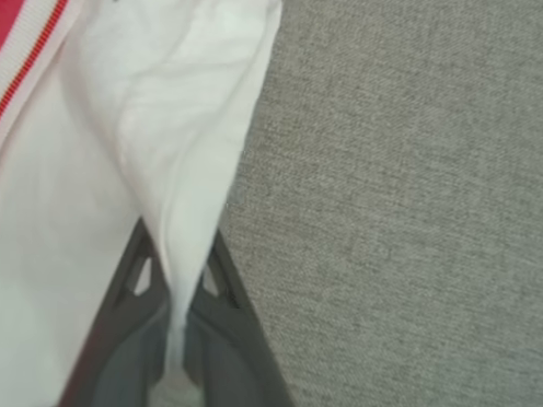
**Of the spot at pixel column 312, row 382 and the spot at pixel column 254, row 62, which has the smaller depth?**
the spot at pixel column 254, row 62

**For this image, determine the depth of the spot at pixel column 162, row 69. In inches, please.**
about 4.3 inches

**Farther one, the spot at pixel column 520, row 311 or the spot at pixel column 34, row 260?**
the spot at pixel column 520, row 311

